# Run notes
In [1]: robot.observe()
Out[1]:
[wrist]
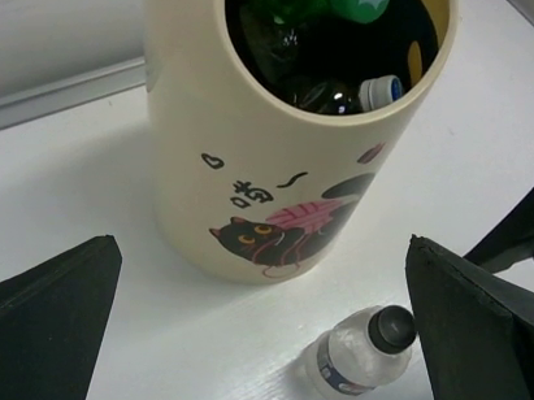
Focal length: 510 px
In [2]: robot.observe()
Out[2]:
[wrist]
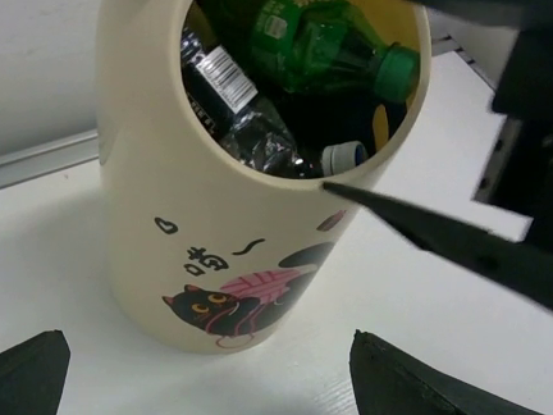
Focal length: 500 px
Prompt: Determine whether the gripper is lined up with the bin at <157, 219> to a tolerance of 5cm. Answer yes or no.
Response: no

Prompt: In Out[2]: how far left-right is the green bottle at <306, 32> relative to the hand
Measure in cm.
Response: right 5.6

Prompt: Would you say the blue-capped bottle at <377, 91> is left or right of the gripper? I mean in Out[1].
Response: right

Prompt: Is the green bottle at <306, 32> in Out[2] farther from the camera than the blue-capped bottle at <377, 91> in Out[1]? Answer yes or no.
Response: no

